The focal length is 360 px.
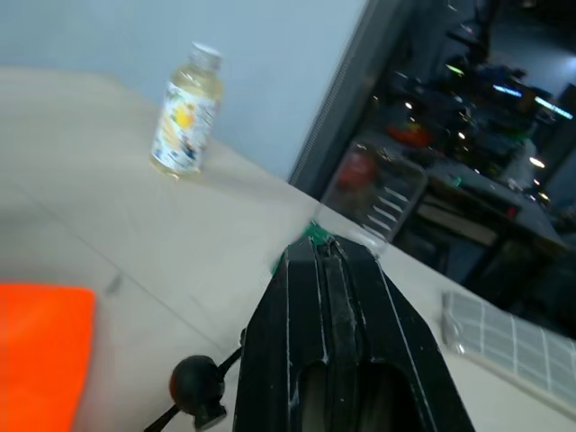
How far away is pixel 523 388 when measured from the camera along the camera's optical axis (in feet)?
1.233

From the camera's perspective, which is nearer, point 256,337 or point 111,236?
point 256,337

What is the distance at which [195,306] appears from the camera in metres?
0.309

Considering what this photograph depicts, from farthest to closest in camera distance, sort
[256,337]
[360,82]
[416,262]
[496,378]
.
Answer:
[360,82] > [416,262] > [496,378] > [256,337]

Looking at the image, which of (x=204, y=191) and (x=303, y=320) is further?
(x=204, y=191)

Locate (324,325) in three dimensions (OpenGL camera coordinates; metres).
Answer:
(0.007, -0.019, -0.062)

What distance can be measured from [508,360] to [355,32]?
2.067 feet

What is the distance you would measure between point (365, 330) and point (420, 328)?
1.2cm

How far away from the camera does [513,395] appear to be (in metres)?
0.366

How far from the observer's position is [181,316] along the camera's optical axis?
0.293 meters

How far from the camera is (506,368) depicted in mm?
379

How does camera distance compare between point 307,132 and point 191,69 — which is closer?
point 191,69

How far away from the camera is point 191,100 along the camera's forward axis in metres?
0.438

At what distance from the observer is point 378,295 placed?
6.8 centimetres

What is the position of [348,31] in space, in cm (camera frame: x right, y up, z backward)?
(13.4, 37.6, -71.7)

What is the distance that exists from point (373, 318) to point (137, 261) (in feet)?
1.000

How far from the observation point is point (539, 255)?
1.064 metres

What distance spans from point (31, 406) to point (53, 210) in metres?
0.205

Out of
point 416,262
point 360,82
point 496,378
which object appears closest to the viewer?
point 496,378

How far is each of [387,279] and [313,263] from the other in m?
0.016

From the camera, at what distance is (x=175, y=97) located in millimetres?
440

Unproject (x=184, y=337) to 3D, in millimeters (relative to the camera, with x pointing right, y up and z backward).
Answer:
(-77, -95, -277)

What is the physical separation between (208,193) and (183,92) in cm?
13.6
